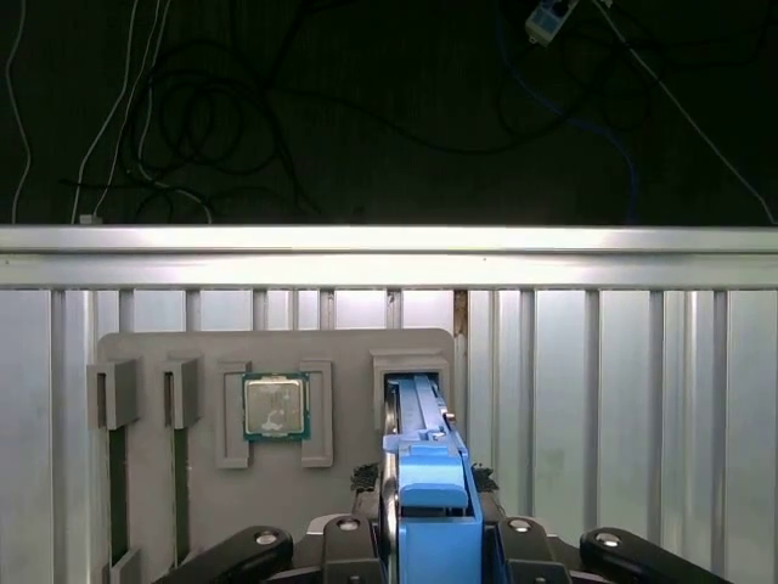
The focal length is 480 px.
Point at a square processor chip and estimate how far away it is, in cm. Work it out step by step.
Position in the image: (274, 396)
Endpoints: (275, 374), (275, 438)
Span in the image = 438 - 374 = 64 px
Physical span: about 3.6 cm
Distance from the camera = focal length * physical span / span in the image = 480 * 3.6 / 64 = 27.0 cm
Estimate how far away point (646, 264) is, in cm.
29.0
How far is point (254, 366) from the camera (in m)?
0.27
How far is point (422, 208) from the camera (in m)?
1.12
